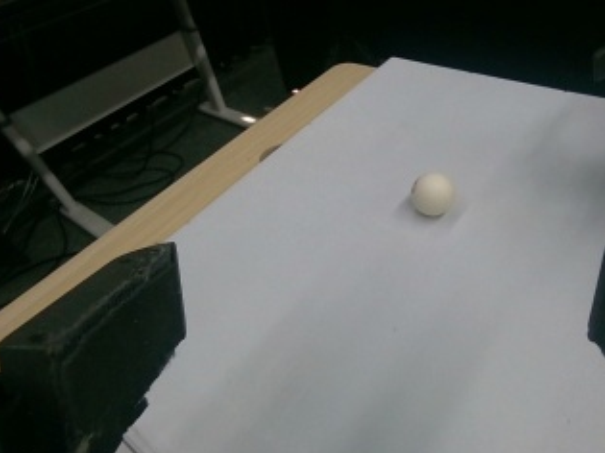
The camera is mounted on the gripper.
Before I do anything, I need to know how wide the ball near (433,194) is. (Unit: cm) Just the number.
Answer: 4
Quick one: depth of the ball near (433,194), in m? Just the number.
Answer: 0.37
